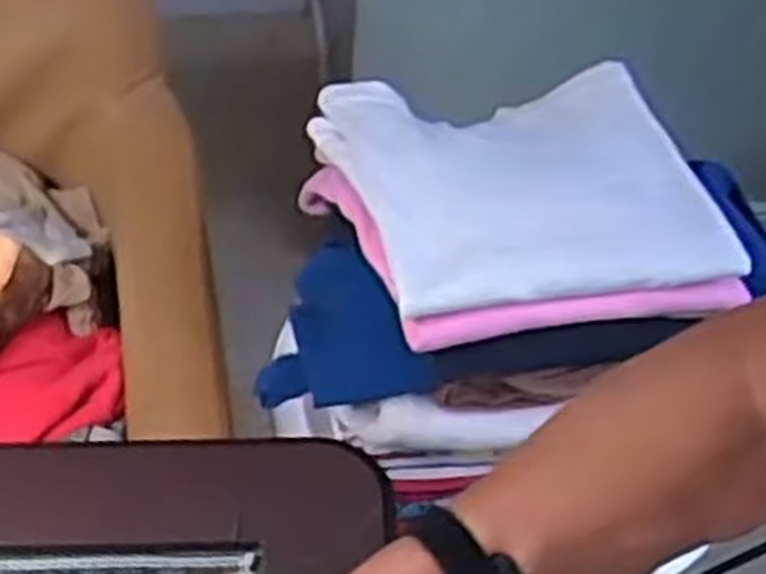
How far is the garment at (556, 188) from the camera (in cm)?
78.0
